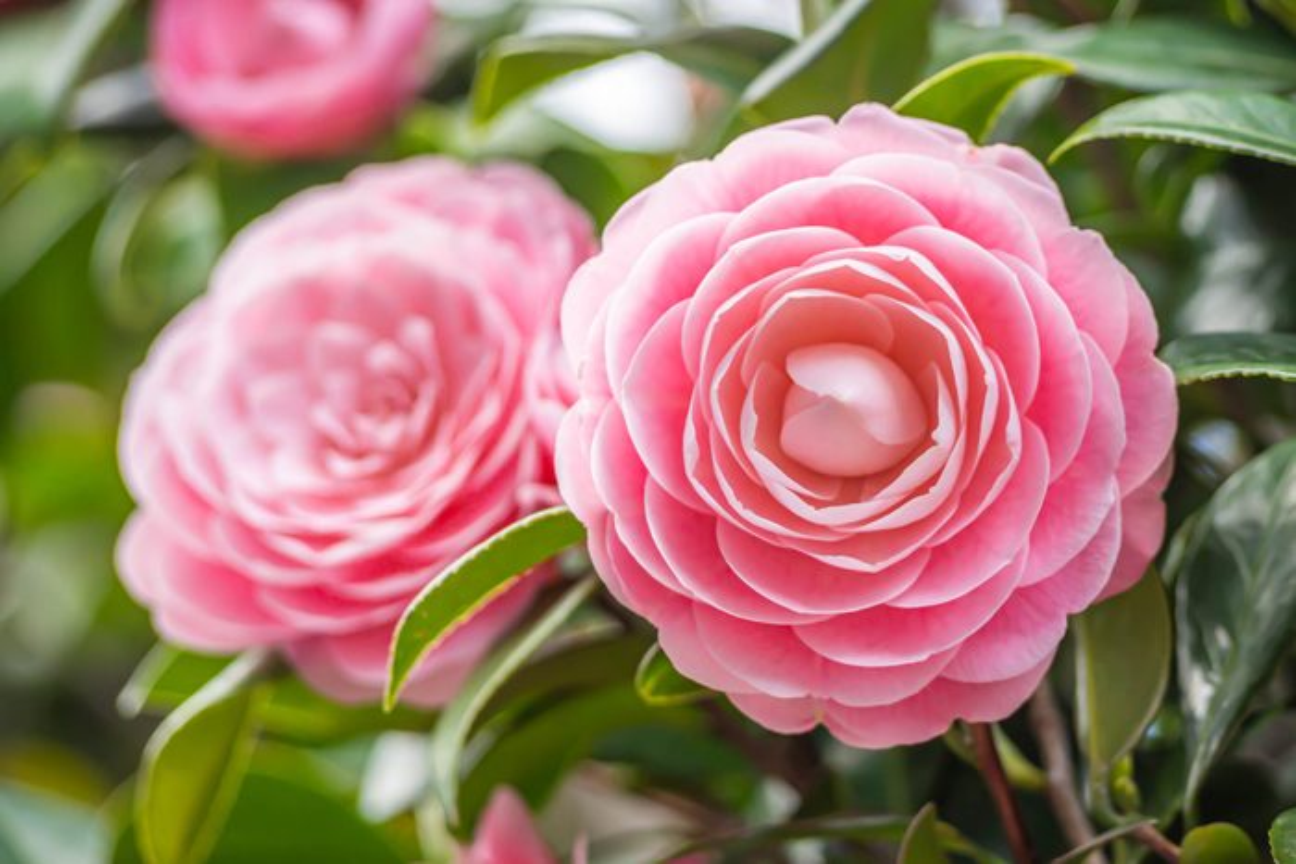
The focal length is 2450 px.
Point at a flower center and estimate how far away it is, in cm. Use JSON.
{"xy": [848, 411], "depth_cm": 34.3}
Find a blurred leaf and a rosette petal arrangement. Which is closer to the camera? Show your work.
Blurred leaf: at (587, 50), depth ≈ 44.4 cm
Rosette petal arrangement: at (863, 422), depth ≈ 34.3 cm
Compare the depths: 34.3 < 44.4
Answer: rosette petal arrangement
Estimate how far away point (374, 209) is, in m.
0.458
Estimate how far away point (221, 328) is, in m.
0.446
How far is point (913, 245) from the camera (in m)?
0.344
